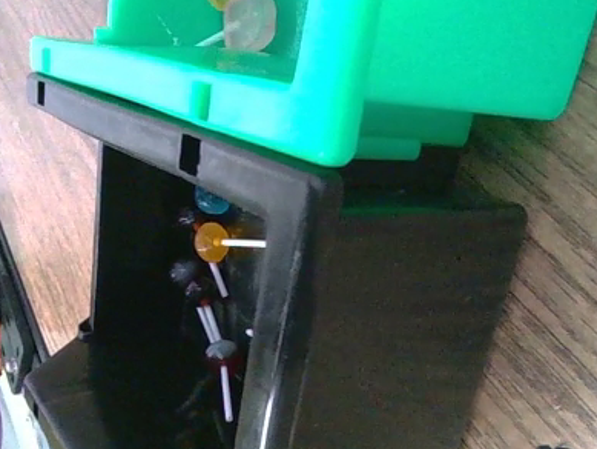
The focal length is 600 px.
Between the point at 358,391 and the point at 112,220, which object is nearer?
the point at 358,391

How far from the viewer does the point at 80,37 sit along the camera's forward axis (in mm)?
357

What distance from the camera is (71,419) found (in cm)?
19.3

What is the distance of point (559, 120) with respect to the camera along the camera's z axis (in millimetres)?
143

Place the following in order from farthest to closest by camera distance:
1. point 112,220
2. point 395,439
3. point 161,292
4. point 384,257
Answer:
point 161,292 > point 112,220 > point 395,439 > point 384,257

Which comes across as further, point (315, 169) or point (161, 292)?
point (161, 292)

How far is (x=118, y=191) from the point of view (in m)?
0.236

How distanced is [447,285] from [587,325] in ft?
0.116

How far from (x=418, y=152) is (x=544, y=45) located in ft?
0.105

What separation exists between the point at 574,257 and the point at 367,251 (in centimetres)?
5.9

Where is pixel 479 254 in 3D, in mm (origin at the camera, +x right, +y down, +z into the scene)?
(39, 7, 134)

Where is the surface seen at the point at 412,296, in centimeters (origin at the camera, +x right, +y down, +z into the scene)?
(2.2, 1.4, 12.2)

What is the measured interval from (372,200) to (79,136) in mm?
295

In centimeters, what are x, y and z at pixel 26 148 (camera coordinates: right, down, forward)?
(-21.1, -6.0, 45.2)

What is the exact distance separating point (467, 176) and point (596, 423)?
0.066 m

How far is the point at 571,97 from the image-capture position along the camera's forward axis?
14.1 cm

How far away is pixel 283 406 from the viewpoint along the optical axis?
96 millimetres

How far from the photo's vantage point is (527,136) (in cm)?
14.8

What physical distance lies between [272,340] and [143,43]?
166 millimetres

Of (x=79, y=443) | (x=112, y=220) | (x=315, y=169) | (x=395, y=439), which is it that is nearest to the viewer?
(x=315, y=169)

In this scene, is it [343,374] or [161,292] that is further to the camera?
[161,292]

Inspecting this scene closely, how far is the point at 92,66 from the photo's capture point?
0.478ft

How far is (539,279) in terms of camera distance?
0.146 meters
